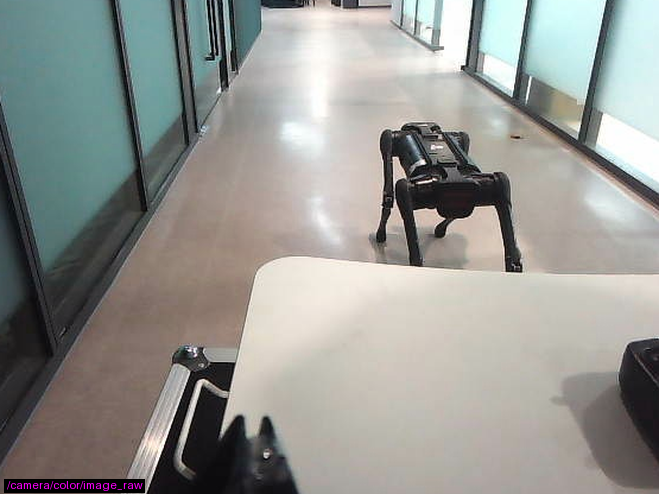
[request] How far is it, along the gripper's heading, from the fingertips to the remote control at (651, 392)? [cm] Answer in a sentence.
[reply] Counting only the direction the gripper points, the remote control at (651, 392) is ahead of the jaw tips by 22.3cm.
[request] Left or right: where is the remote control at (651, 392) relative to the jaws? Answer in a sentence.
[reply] The side of the gripper that the remote control at (651, 392) is on is the right.
